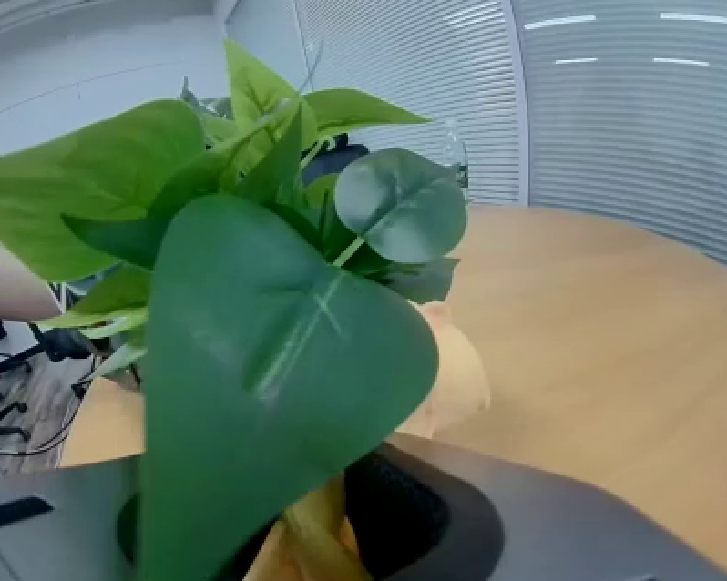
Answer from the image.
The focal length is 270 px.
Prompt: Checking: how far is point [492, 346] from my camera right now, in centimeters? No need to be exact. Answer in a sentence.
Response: From where the picture was taken, point [492, 346] is about 24 centimeters away.

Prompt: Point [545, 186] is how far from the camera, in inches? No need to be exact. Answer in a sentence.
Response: The distance from the camera to point [545, 186] is 30 inches.

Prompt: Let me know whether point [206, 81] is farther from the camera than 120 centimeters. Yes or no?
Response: yes

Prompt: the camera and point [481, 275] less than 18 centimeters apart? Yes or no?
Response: no

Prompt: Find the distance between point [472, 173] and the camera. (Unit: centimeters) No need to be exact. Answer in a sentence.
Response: From where the picture was taken, point [472, 173] is about 93 centimeters away.

